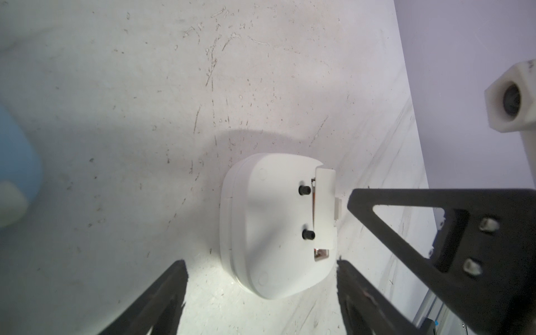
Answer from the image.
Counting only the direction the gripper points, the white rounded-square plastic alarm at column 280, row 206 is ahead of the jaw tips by 4 cm.
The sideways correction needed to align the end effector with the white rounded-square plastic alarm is 1 cm to the right.
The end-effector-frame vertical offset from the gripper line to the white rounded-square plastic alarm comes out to 1 cm up.
